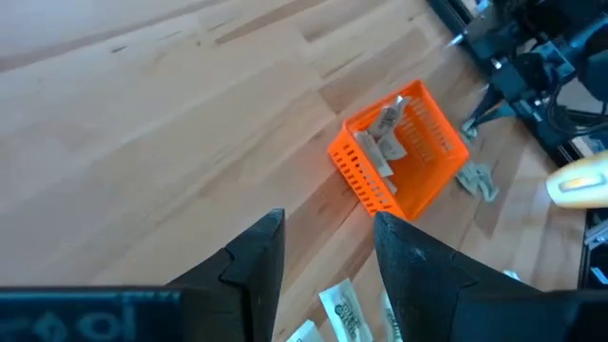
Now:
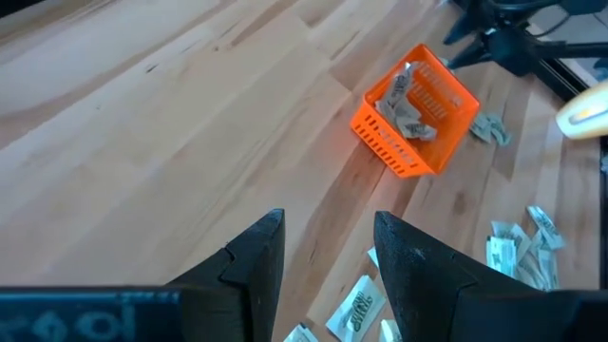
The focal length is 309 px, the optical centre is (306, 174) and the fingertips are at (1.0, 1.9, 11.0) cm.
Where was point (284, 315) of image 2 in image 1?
out of view
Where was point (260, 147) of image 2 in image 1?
[224, 156]
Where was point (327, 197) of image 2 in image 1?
[287, 223]
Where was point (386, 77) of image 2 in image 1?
[373, 106]
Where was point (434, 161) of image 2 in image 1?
[410, 205]
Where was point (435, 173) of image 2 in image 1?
[408, 218]
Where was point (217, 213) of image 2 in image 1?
[157, 220]
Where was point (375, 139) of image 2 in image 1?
[351, 170]
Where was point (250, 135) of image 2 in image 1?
[215, 141]
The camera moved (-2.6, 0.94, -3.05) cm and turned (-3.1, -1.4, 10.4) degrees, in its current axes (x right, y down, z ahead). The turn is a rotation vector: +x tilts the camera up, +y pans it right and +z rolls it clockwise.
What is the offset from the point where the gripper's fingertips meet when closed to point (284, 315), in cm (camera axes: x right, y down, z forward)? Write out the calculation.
Same point in image 1: out of view, so can't triangulate
Estimated depth ≈ 26.1 cm
Right of the camera = (x − centre x) × depth ÷ focal length = (284 − 306) × 26.1 ÷ 309 = -1.9 cm
Down from the camera = (y − centre y) × depth ÷ focal length = (315 − 174) × 26.1 ÷ 309 = 11.9 cm
Offset = (right, down, depth) − fingertips = (-1.9, 11.9, 26.1) − (1.0, 1.9, 11.0) = (-2.9, 10.0, 15.1) cm
If I closed now, would that point be between the fingertips? no
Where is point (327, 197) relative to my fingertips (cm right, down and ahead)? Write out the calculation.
Same point in image 1: (287, 223)
Lens distortion: small
Without the rotation = (287, 223) rotated by (3.1, 1.4, -10.4) degrees = (302, 208)
Shift in x = 302 − 327 = -25 px
Pixels from centre = 302 − 306 = -4 px
Depth = (focal length × move right − pixels from centre × move ahead) ÷ shift = (309 × (-2.6) − (-4) × (-3.05)) ÷ (-25) = (-803.4 − 12.2) ÷ (-25) = -815.6 ÷ (-25) = 32.6 cm
Right of the camera = (x − centre x) × depth ÷ focal length = (327 − 306) × 32.6 ÷ 309 = 2.2 cm
Down from the camera = (y − centre y) × depth ÷ focal length = (197 − 174) × 32.6 ÷ 309 = 2.4 cm
Offset = (right, down, depth) − fingertips = (2.2, 2.4, 32.6) − (1.0, 1.9, 11.0) = (1.2, 0.5, 21.6) cm
If I closed now, would that point be between the fingertips? no
